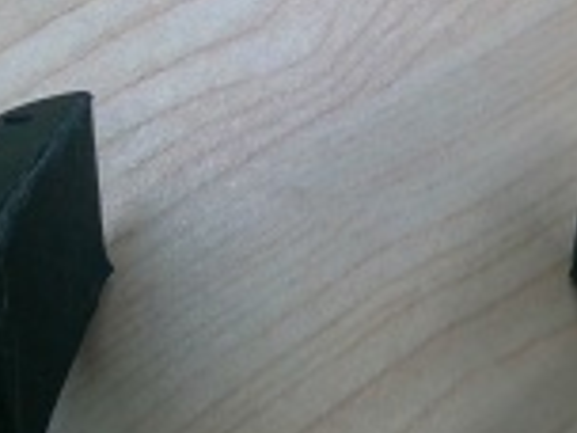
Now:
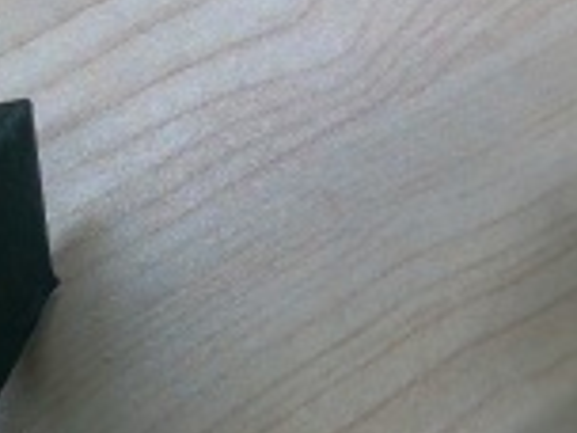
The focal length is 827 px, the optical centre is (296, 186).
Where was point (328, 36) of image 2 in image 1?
[294, 36]
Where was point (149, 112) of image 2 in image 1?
[122, 116]
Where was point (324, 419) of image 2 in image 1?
[301, 409]
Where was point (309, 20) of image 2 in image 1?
[276, 22]
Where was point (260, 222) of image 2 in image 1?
[233, 220]
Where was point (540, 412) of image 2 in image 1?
[510, 394]
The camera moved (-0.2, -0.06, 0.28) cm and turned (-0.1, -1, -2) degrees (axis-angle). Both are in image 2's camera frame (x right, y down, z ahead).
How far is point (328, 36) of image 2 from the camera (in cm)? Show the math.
Same point in image 1: (294, 36)
Lens distortion: small
With the camera's turn undone = (294, 36) rotated by (0.1, 1, 2) degrees = (314, 35)
Disparity in x = 314 - 328 = -14 px
Pixels from centre = 314 - 296 = 18 px
Depth = (focal length × move right - pixels from centre × move ahead) / disparity = (827 × (-0.2) - 18 × 0.28) / (-14) = (-165.4 - 5.04) / (-14) = -170.44 / (-14) = 12.2 cm
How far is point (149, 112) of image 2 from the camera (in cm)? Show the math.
Same point in image 1: (122, 116)
Lens distortion: small
With the camera's turn undone = (122, 116) rotated by (0.1, 1, 2) degrees = (140, 109)
Disparity in x = 140 - 149 = -9 px, too small to triangulate
Depth ≈ 11.5 cm
